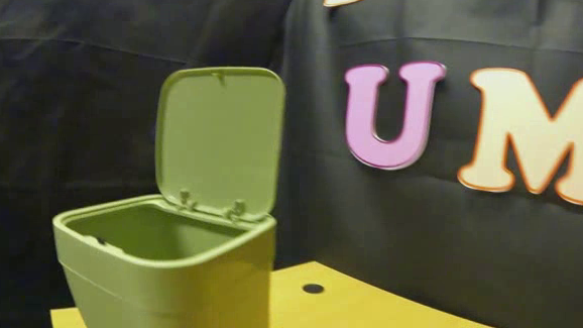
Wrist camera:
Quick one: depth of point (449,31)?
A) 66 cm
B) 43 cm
A)
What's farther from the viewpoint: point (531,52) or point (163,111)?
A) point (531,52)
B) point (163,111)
A)
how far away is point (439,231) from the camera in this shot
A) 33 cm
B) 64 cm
B)
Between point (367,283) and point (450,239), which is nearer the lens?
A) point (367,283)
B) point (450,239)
B)
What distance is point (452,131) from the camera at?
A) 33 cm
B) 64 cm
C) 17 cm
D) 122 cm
B)
